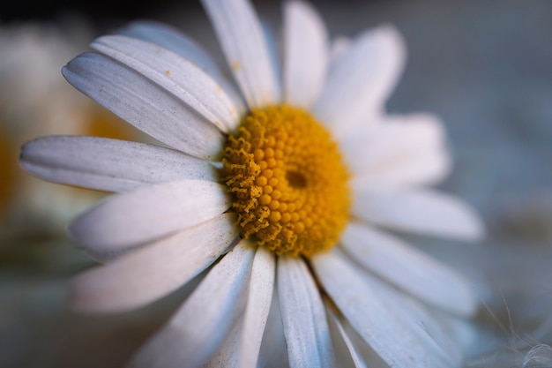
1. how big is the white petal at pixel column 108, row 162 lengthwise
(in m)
0.017 m
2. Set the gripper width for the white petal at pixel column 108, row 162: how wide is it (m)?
0.005 m
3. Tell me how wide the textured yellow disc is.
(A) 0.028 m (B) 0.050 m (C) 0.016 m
(C)
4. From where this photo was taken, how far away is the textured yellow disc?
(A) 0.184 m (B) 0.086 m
(B)
